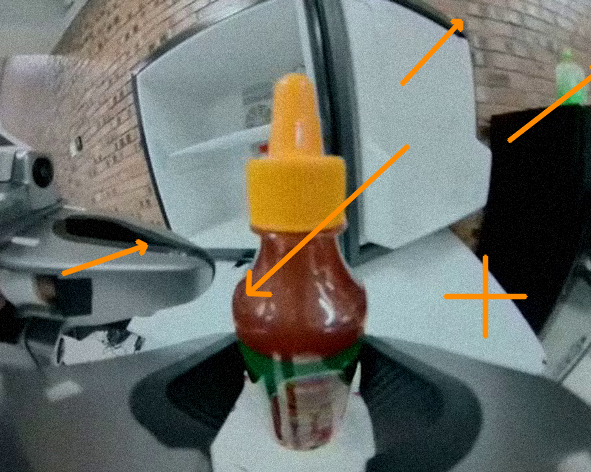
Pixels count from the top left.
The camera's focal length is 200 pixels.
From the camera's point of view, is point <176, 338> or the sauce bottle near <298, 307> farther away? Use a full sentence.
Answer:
Of the sauce bottle near <298, 307> and point <176, 338>, the one farther from the camera is point <176, 338>.
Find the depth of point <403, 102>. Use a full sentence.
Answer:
The depth of point <403, 102> is 0.256 m.
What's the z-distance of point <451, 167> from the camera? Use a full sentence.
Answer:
Point <451, 167> has a depth from the camera of 0.332 m.
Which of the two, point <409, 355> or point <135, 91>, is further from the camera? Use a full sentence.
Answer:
Between point <409, 355> and point <135, 91>, the greater distance from the camera belongs to point <135, 91>.
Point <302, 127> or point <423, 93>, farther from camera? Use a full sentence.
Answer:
Between point <302, 127> and point <423, 93>, the one lying at greater depth is point <423, 93>.
